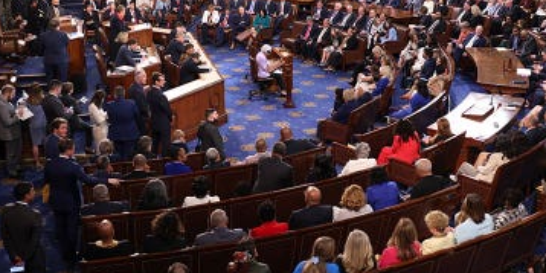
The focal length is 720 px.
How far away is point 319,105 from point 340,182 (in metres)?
6.18

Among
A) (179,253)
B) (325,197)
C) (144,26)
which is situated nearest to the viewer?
(179,253)

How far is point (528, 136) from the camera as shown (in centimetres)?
972

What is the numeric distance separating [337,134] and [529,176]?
10.8ft

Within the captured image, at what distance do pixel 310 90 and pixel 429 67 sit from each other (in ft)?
9.44

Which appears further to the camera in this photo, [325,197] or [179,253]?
[325,197]

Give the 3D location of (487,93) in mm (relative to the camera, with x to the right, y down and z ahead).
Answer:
(4136, -823, 13696)

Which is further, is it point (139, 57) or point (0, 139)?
point (139, 57)

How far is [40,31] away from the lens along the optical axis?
1774cm

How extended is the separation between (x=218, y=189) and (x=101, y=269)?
256 cm

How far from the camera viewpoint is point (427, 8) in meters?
19.0

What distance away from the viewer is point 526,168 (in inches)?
359

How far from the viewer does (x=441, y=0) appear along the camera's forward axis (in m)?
19.2

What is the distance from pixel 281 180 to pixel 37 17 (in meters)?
11.9

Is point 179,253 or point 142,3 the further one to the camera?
point 142,3

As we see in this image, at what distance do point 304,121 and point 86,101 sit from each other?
3.90 meters

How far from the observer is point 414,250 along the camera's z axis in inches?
250

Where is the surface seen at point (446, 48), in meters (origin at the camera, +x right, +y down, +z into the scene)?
(4.09, -2.09, 16.76)

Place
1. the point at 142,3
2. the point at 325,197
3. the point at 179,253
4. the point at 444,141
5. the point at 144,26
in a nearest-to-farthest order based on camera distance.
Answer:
the point at 179,253 → the point at 325,197 → the point at 444,141 → the point at 144,26 → the point at 142,3

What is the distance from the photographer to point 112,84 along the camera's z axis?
13.1m

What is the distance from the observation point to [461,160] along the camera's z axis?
1040 cm

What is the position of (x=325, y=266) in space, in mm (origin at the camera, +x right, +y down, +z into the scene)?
(428, 1046, 5851)

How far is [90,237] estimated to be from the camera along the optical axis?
6944 millimetres
